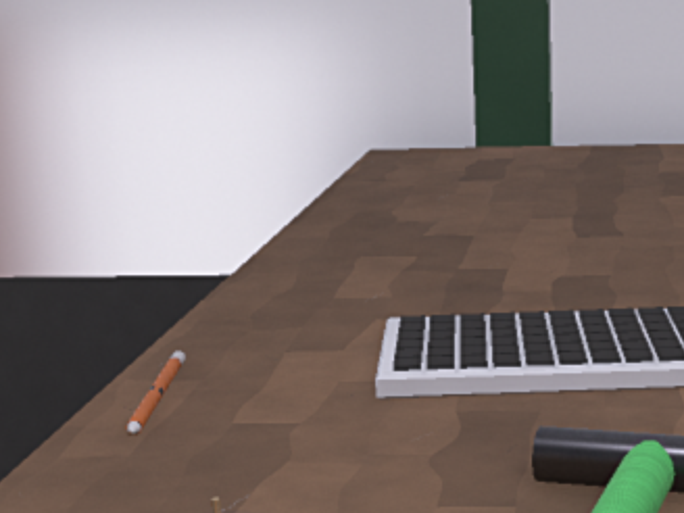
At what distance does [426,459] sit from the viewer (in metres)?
0.75

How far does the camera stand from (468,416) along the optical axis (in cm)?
80.9

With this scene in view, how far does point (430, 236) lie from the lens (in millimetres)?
1279

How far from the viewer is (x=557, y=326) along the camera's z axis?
0.91 meters
